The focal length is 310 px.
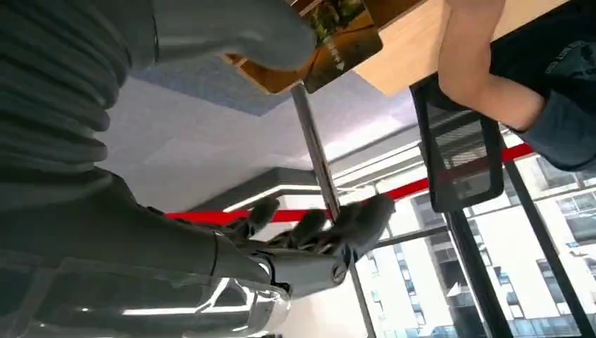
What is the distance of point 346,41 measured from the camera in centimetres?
14.4

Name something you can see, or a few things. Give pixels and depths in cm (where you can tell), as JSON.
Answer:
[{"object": "card", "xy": [344, 46], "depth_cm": 14.5}, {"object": "box", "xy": [281, 73]}]

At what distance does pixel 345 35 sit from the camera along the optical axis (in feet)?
0.470

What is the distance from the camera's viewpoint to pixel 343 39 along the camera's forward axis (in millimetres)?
144
